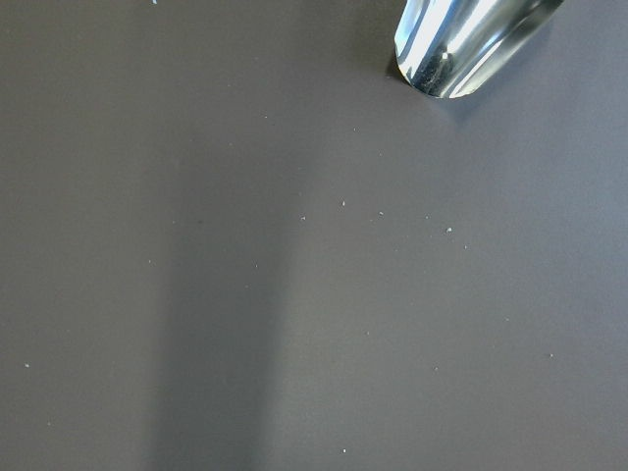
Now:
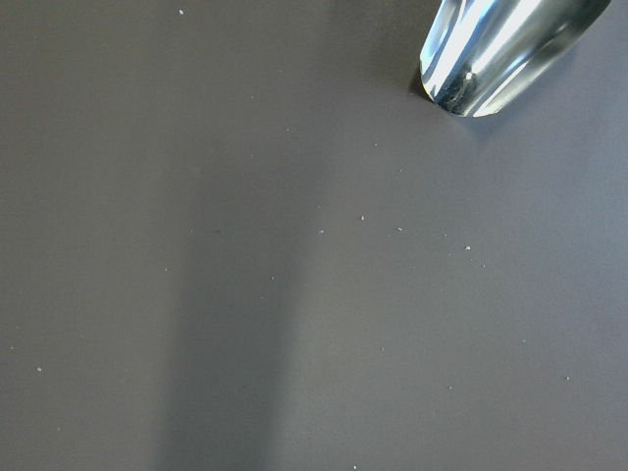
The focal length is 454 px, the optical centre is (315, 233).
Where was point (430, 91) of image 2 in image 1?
[406, 73]
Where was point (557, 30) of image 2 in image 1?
[531, 7]
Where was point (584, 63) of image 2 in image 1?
[559, 40]
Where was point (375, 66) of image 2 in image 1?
[351, 50]
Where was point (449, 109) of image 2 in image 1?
[426, 91]
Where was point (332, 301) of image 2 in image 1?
[316, 287]
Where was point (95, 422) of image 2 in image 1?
[85, 416]
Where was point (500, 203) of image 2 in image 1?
[480, 184]
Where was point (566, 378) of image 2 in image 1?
[550, 355]
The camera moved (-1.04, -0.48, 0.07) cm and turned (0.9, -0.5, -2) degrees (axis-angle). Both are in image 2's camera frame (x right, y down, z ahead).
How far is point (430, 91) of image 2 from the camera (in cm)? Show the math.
Same point in image 1: (406, 73)
Lens distortion: small
Without the rotation = (406, 73) rotated by (-0.9, 0.5, 2) degrees = (415, 84)
Parallax in x = 415 − 430 = -15 px
Pixels from centre = 415 − 315 = 100 px
Depth = (focal length × move right − pixels from centre × move ahead) ÷ parallax = (454 × (-1.04) − 100 × 0.07) ÷ (-15) = (-472.16 − 7) ÷ (-15) = -479.16 ÷ (-15) = 31.9 cm
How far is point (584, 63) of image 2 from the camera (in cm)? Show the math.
Same point in image 1: (559, 40)
Lens distortion: small
Without the rotation = (559, 40) rotated by (-0.9, 0.5, 2) degrees = (569, 56)
Parallax in x = 569 − 584 = -15 px
Pixels from centre = 569 − 315 = 254 px
Depth = (focal length × move right − pixels from centre × move ahead) ÷ parallax = (454 × (-1.04) − 254 × 0.07) ÷ (-15) = (-472.16 − 17.78) ÷ (-15) = -489.94 ÷ (-15) = 32.7 cm
